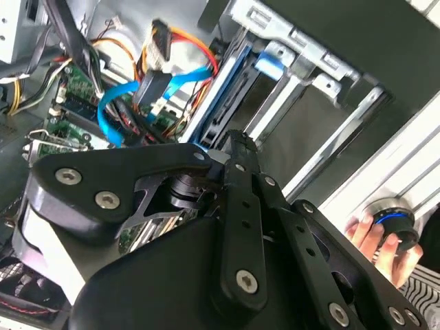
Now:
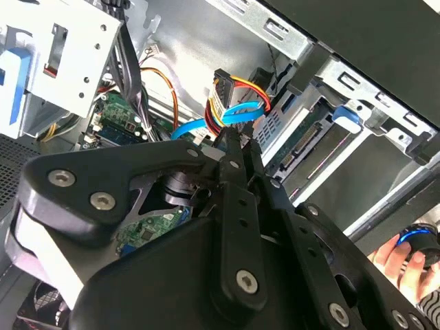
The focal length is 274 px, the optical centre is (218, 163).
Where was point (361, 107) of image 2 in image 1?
[281, 52]
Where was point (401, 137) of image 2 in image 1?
[328, 85]
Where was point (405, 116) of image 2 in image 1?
[323, 58]
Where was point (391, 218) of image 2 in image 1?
[325, 173]
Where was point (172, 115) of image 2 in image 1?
hidden
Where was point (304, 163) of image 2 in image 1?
[237, 116]
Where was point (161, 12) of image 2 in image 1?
out of view
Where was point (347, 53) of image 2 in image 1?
out of view
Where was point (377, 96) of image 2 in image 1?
[291, 34]
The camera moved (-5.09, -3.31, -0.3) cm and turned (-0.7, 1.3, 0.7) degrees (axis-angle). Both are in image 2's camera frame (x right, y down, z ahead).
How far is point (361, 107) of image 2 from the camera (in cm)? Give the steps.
In image 1: (281, 52)
Lens distortion: small
Corrected for the turn = (281, 52) rotated by (0.7, -1.3, -0.7) degrees = (273, 48)
Parallax in x = 273 − 361 = -88 px
Pixels from centre = 273 − 218 = 55 px
Depth = (focal length × move right − pixels from centre × move ahead) / parallax = (274 × (-5.09) − 55 × (-0.3)) / (-88) = (-1394.66 − (-16.5)) / (-88) = -1378.16 / (-88) = 15.7 cm
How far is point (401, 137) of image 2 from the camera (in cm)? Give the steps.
In image 1: (328, 85)
Lens distortion: small
Corrected for the turn = (328, 85) rotated by (0.7, -1.3, -0.7) degrees = (320, 81)
Parallax in x = 320 − 401 = -81 px
Pixels from centre = 320 − 218 = 102 px
Depth = (focal length × move right − pixels from centre × move ahead) / parallax = (274 × (-5.09) − 102 × (-0.3)) / (-81) = (-1394.66 − (-30.6)) / (-81) = -1364.06 / (-81) = 16.8 cm
